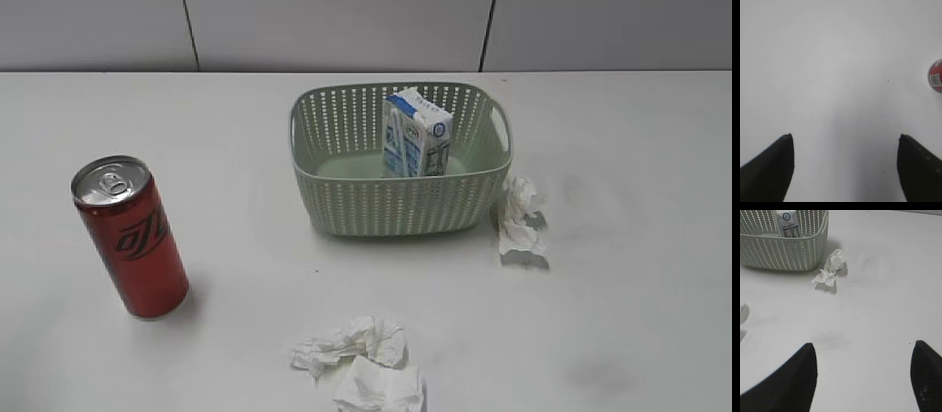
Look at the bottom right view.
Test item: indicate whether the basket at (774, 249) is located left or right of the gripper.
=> Left
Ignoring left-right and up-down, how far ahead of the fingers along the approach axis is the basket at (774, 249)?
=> 33.2 cm
